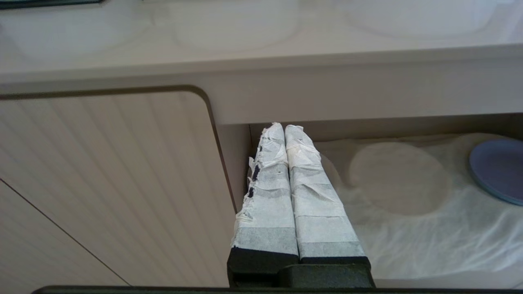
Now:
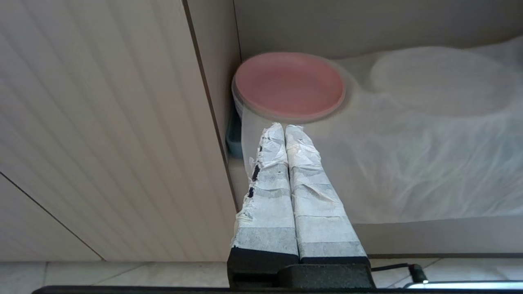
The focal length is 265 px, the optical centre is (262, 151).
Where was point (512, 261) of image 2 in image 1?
out of view
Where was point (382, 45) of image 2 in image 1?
[360, 132]
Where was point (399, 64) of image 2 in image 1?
[371, 159]
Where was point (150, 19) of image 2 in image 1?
[204, 193]
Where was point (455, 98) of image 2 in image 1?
[406, 195]
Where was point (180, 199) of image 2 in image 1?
[212, 268]
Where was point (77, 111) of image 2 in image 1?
[150, 229]
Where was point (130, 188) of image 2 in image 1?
[178, 263]
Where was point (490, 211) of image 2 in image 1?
[435, 270]
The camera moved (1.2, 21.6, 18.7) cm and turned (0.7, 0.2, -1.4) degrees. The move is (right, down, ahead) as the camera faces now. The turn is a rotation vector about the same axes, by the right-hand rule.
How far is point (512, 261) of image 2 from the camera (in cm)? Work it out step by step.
Same point in image 1: out of view, so can't triangulate
Estimated depth ≈ 67.9 cm
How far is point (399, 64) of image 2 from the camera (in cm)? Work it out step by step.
Same point in image 1: (371, 159)
Lens distortion: small
With the camera's turn undone = (371, 159) rotated by (-0.7, -0.2, 1.4) degrees = (370, 165)
Parallax in y = 165 - 64 = 101 px
Pixels from centre = 165 - 151 = 14 px
Depth = (focal length * move down - pixels from centre * move ahead) / parallax = (265 * 21.6 - 14 * 18.7) / 101 = (5724 - 261.8) / 101 = 5462.2 / 101 = 54.1 cm
